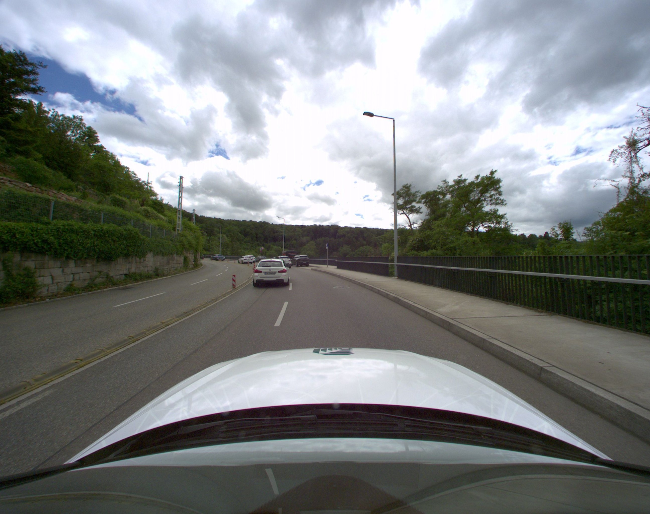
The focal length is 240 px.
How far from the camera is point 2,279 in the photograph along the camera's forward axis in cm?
797

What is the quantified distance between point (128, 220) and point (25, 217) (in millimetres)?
5869

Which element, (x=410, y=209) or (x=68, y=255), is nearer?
(x=68, y=255)

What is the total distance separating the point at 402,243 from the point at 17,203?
25.2m

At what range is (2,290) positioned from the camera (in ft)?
26.2

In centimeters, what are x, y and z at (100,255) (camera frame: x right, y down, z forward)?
(-1108, 2, 1176)

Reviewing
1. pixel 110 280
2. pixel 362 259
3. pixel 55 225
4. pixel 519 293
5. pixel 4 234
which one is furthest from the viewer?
pixel 362 259

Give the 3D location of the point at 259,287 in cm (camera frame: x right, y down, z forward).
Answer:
(-350, 161, 1225)

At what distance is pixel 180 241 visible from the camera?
2258 centimetres

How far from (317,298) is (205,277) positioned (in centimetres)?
1345

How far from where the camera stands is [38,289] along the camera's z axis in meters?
8.93

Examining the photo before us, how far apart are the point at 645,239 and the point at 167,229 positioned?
25.8 m

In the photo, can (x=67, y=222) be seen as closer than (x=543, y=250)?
No

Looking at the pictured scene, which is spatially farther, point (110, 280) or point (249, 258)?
point (249, 258)

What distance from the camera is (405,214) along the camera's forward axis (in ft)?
82.8

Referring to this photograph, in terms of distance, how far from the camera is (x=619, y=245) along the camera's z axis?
5881 mm

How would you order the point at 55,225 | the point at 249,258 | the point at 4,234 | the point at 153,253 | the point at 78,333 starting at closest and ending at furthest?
the point at 78,333 → the point at 4,234 → the point at 55,225 → the point at 153,253 → the point at 249,258

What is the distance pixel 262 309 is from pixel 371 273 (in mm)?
12118

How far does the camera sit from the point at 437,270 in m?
10.4

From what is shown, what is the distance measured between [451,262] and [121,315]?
11090 mm

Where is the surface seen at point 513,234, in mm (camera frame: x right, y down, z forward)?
(11746, -1352, 15482)

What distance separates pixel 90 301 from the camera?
9.25 meters

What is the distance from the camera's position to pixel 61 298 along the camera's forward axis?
9.53 m
